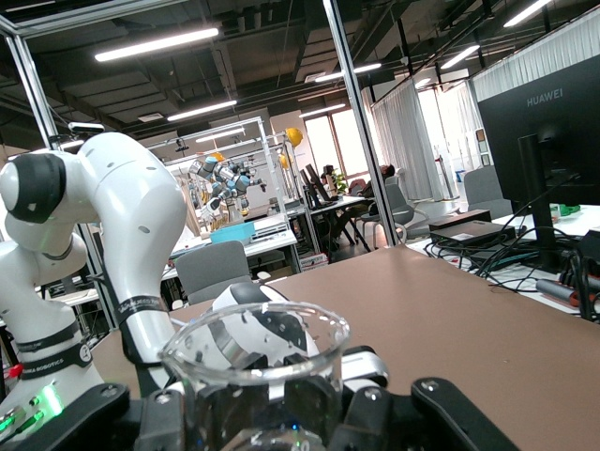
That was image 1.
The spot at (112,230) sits 17.8 inches from the camera.
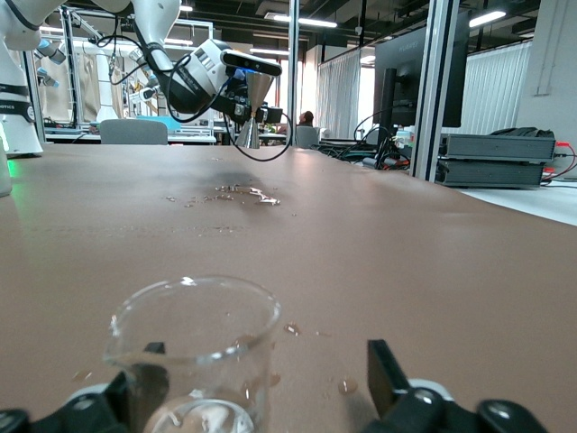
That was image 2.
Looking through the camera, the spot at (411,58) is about 47.0 inches away.
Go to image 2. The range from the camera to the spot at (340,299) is 9.9 inches.
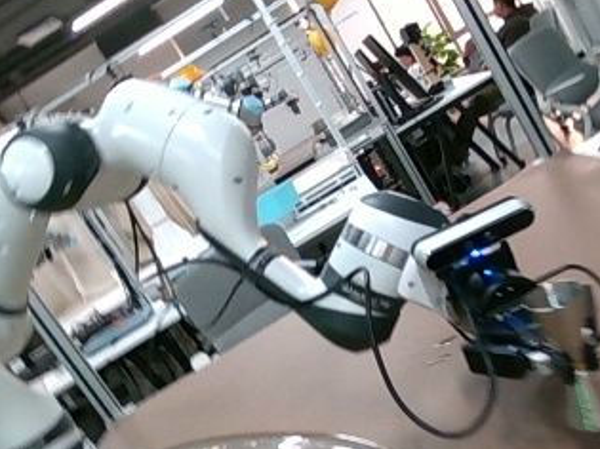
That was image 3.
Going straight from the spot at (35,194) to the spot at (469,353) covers 19.5 inches.
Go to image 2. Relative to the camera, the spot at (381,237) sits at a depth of 15.5 inches.
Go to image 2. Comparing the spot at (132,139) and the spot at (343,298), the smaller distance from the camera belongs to the spot at (343,298).
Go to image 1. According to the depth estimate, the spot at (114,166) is 19.1 inches from the camera.
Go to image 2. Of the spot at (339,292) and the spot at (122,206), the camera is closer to the spot at (339,292).
